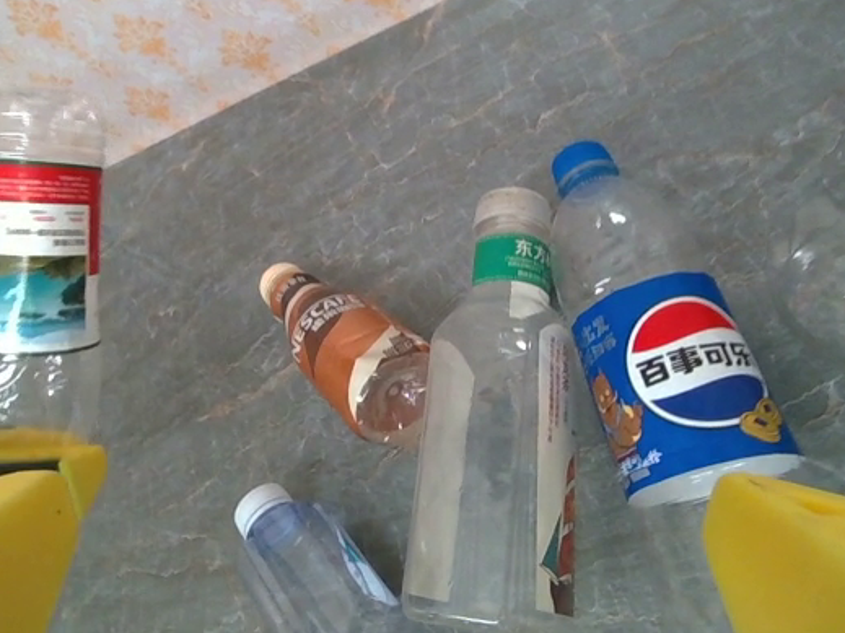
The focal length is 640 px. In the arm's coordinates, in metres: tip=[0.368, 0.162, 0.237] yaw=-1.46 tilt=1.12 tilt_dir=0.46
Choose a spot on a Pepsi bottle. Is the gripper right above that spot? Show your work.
Pepsi bottle: at (684, 350)
Going straight down, the gripper lands at: (711, 595)
Gap right in the image ≈ 0.021 m (as if seen from straight overhead; perspective puts the point's pixel left of the landing spot)
Gap up in the image ≈ 0.078 m
Image right, in the arm's axes = (cos(yaw), sin(yaw)) = (cos(-1.46), sin(-1.46)) = (0.111, -0.994)
Image up, in the arm's axes = (-sin(yaw), cos(yaw)) = (0.994, 0.111)
Move = gap right × image right + gap up × image up = 0.021 × (0.111, -0.994) + 0.078 × (0.994, 0.111) = (0.080, -0.012) m
Goal = tip + move = (0.368, 0.162) + (0.080, -0.012) = (0.448, 0.150) m
Length of the move = √(0.080² + (-0.012)²) = 0.081 m
Lined up (within 0.02 m)? 0.081 ≥ 0.02, so no
